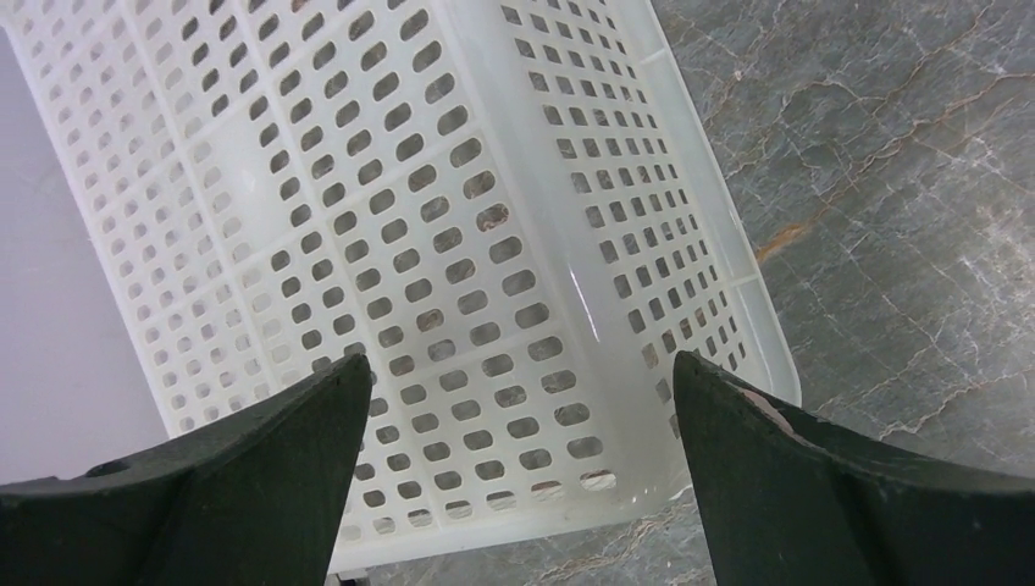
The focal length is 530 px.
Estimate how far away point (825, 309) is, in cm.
20.3
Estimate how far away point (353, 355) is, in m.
0.136
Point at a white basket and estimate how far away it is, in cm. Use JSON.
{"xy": [404, 180], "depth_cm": 15.1}
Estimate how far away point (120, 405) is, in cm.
31.2
